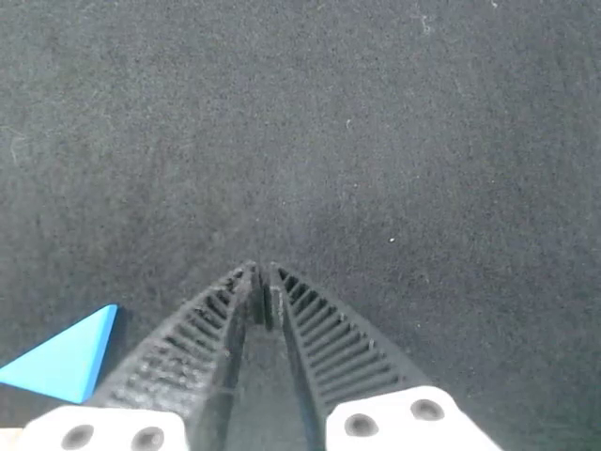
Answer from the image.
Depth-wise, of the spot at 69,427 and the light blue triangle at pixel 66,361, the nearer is the spot at 69,427.
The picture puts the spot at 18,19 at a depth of 169 millimeters.
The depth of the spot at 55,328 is 157 millimeters.
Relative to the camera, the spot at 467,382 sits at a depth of 149 millimeters.
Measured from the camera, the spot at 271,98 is 162 millimeters away.
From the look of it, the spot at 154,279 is 157 millimeters from the camera.
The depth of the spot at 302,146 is 159 millimeters.
